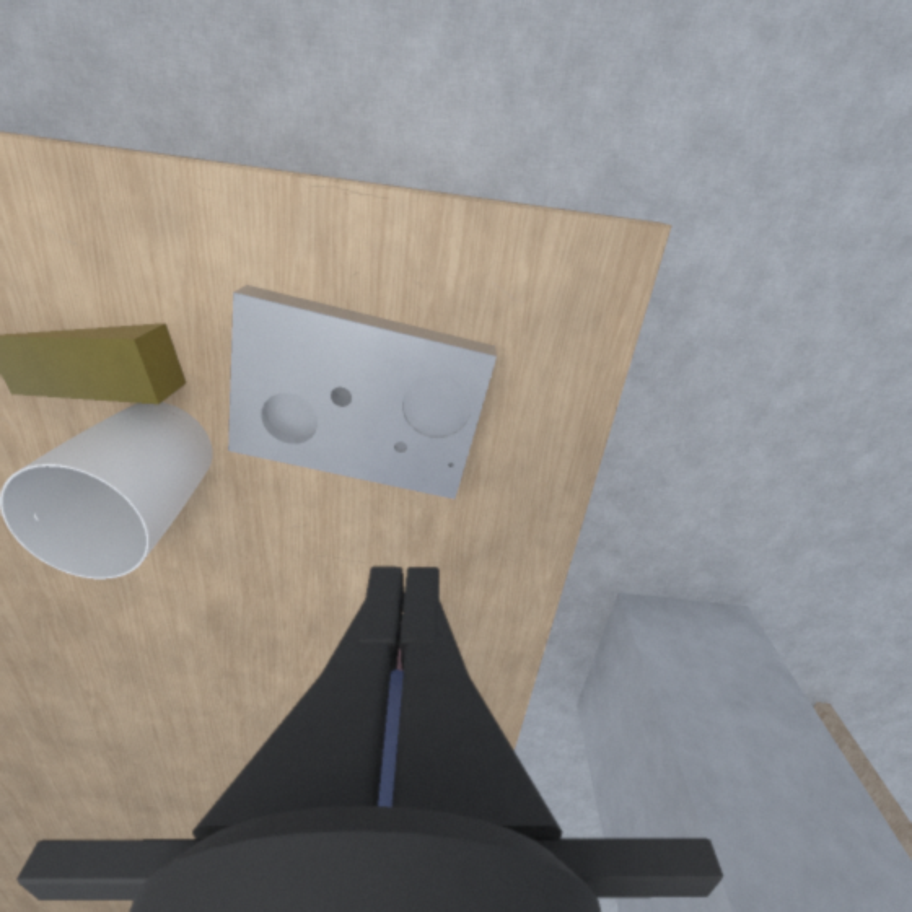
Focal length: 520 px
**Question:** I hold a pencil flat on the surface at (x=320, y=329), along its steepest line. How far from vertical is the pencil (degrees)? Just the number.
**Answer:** 90

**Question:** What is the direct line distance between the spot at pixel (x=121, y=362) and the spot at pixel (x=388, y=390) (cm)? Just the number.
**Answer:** 19.0

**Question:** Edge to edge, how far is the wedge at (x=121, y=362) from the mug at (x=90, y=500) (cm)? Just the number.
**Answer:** 1.0

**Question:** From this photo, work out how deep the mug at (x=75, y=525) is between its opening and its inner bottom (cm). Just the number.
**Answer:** 11.3

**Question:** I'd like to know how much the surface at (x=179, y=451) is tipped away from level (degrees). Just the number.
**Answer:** 86

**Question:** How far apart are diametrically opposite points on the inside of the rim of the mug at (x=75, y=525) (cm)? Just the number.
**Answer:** 9.1

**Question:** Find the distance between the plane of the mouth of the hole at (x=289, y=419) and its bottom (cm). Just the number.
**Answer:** 1.2

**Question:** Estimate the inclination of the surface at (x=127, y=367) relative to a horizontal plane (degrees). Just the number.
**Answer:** 16

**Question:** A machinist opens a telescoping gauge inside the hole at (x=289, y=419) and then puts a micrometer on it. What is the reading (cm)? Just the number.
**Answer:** 4.4

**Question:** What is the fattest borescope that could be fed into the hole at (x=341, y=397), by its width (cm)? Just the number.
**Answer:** 1.6

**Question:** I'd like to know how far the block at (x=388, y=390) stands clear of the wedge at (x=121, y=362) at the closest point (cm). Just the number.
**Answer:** 4.4

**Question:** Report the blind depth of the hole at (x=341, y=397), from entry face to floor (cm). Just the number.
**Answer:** 1.7

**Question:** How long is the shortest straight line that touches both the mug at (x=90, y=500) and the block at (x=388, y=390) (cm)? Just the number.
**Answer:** 2.5

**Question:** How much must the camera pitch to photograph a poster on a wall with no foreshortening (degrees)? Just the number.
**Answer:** 61

